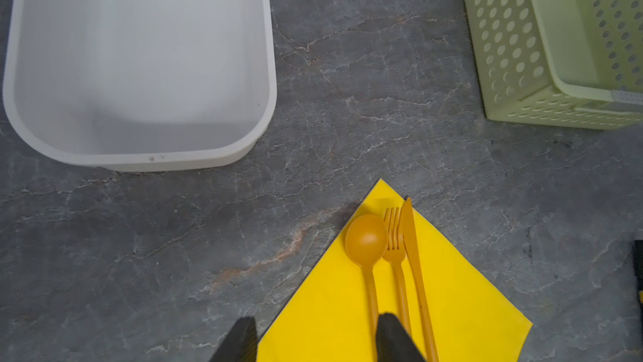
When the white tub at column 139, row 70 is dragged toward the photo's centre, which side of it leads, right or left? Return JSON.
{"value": "right"}
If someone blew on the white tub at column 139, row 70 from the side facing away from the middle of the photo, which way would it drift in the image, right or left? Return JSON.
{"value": "right"}
